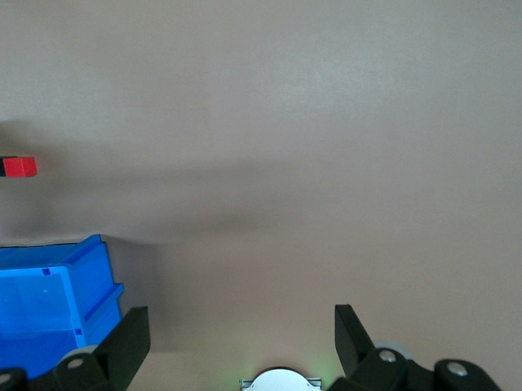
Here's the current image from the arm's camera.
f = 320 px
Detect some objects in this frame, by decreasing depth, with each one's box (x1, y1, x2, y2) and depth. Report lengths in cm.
1. blue plastic bin: [0, 235, 123, 378]; 68.6 cm
2. red block: [3, 156, 38, 177]; 58.9 cm

